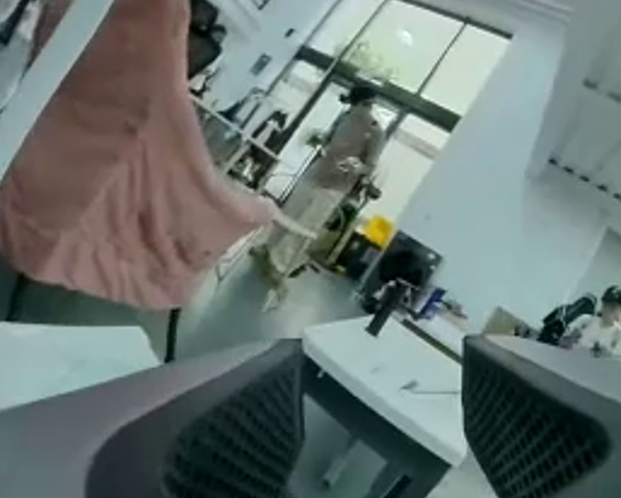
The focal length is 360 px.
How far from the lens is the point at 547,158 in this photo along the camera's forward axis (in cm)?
348.5

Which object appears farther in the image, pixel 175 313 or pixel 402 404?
pixel 175 313

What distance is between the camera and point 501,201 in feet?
13.45

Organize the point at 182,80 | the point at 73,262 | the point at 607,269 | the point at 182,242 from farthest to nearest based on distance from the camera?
the point at 607,269, the point at 182,242, the point at 73,262, the point at 182,80

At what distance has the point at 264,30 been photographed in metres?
5.86

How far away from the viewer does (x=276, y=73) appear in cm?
573.7

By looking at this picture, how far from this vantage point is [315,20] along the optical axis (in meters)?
5.61

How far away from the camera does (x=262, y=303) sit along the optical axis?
2.35m

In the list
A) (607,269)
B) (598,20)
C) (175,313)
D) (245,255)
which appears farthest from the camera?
(607,269)

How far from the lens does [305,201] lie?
94.60 inches

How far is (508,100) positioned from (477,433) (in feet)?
17.08

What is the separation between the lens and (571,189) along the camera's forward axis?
3759mm

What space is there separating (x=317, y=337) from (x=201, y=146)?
460 mm

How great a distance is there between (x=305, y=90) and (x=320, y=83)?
272 millimetres

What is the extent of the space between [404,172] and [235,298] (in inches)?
133.81

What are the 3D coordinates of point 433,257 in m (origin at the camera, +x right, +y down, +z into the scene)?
(1.284, 0.118, 3.735)

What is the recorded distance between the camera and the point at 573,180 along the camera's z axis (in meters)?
3.75

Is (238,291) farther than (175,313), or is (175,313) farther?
(238,291)

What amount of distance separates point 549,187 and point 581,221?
1.899 feet

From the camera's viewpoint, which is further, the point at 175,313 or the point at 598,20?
the point at 598,20

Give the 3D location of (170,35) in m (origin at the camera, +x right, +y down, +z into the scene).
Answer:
(-0.234, -0.324, 0.505)

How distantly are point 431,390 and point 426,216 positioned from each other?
378.7 cm

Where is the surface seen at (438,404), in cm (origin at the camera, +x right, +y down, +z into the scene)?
(28.5, 37.5, 81.9)
